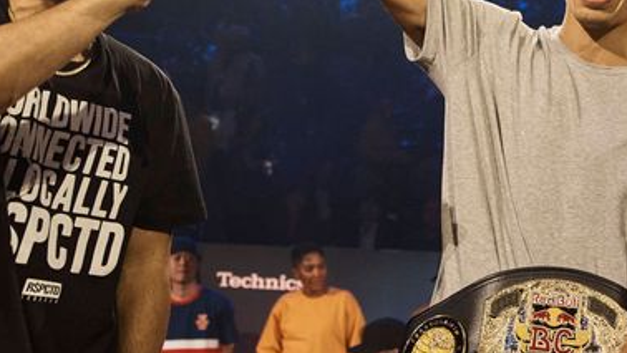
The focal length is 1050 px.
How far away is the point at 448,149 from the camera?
6.34 ft

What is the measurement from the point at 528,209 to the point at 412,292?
19.5 ft

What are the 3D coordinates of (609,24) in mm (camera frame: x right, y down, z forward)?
(565, -292, 1967)

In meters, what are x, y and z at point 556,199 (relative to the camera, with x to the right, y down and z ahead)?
(0.42, 0.04, 1.81)

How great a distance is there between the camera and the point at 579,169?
182 centimetres

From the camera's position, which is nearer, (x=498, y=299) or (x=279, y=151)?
(x=498, y=299)

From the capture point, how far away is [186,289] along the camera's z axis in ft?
24.6

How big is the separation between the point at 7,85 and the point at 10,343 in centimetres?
49

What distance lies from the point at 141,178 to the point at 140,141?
0.08 m

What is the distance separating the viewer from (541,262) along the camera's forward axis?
179 centimetres

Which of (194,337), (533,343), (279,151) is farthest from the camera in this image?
(279,151)

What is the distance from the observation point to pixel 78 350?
6.74ft

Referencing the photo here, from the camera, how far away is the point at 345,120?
36.8ft

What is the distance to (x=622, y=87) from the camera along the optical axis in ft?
6.22

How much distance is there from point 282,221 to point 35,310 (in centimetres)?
761

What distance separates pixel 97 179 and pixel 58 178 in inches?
3.1

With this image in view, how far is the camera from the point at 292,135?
433 inches

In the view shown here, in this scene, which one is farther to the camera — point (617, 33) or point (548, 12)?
point (548, 12)

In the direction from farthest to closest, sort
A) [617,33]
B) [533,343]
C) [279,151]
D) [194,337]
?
[279,151] > [194,337] > [617,33] > [533,343]

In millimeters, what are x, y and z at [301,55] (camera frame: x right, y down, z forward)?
(-136, -1369, 11960)

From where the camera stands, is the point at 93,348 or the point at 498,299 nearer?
the point at 498,299

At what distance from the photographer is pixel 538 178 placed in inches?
72.0

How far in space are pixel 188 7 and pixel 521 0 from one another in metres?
4.64
